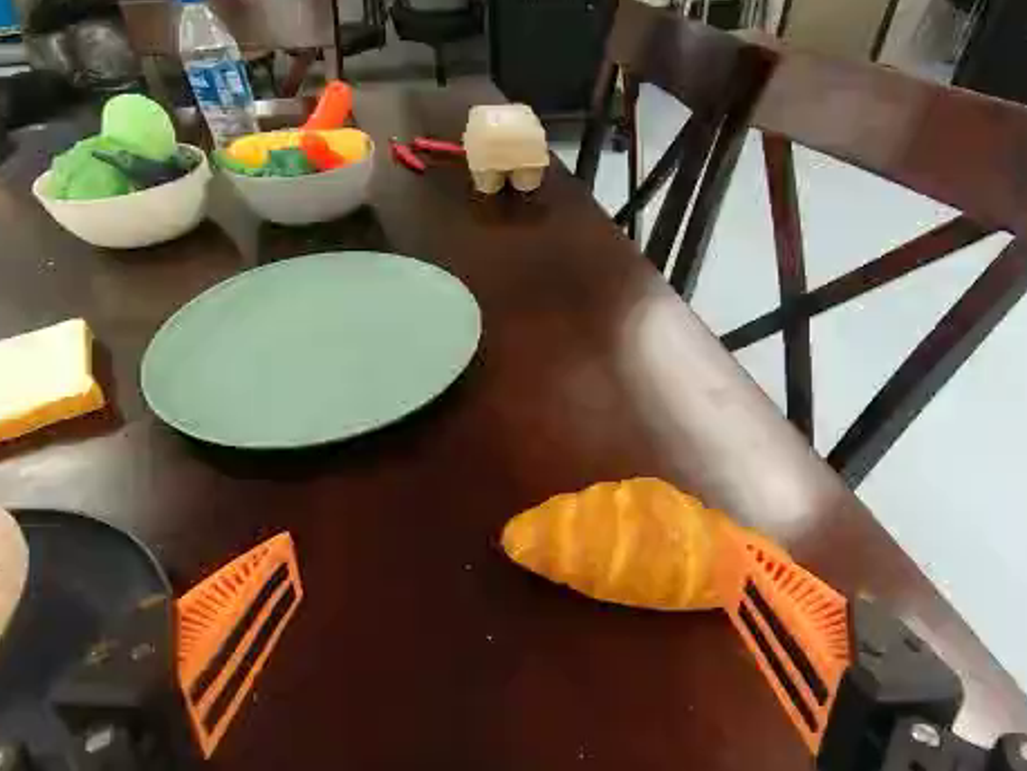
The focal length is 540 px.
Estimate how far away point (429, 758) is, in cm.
22.5
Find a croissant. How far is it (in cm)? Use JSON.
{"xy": [628, 543], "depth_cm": 25.1}
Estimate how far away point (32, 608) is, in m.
0.271
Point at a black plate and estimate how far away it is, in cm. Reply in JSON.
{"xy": [90, 570], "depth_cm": 28.3}
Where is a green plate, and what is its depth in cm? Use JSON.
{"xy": [310, 350], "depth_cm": 41.6}
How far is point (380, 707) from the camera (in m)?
0.241
